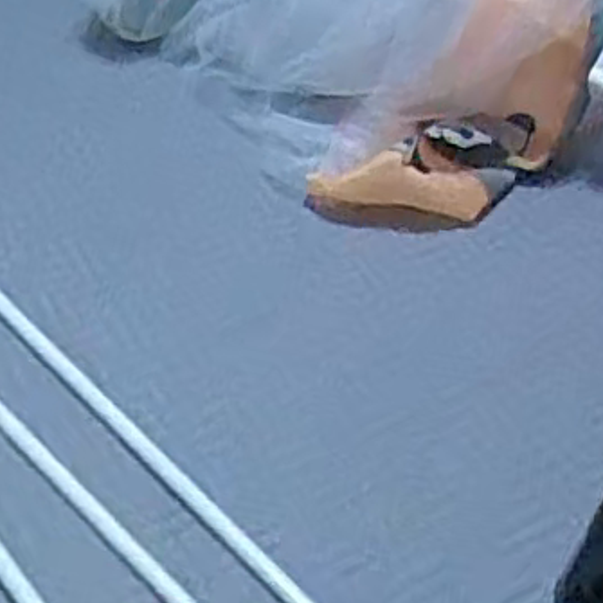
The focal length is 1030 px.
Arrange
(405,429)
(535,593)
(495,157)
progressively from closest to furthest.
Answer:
(535,593)
(405,429)
(495,157)

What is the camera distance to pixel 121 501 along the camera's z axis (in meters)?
0.796

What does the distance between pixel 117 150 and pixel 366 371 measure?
1.183 feet

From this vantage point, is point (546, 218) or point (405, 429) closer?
point (405, 429)

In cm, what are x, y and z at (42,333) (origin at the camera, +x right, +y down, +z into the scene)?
(-22.0, 2.7, 89.5)

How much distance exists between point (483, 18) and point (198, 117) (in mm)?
315

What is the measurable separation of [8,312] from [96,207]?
0.146 meters

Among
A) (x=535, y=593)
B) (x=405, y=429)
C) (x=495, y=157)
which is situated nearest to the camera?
(x=535, y=593)

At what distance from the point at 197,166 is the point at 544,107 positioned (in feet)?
1.138

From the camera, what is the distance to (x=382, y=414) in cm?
86.4

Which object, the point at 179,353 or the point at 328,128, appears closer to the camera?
the point at 179,353

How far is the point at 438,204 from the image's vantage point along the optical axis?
991 mm

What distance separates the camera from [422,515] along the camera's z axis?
80.9 cm

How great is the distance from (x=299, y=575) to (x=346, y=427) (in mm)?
134

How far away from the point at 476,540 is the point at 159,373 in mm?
292

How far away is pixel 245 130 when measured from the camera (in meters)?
1.054

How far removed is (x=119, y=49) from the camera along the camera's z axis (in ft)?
3.663

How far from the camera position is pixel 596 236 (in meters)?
1.012

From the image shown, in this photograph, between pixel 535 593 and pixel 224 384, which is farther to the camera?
pixel 224 384

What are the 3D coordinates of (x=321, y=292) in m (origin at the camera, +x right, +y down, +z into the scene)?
(0.019, -0.009, 0.948)

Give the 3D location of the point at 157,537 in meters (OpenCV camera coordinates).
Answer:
(-0.106, 0.174, 0.783)

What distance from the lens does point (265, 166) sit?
3.399ft

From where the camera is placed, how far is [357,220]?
99.2cm
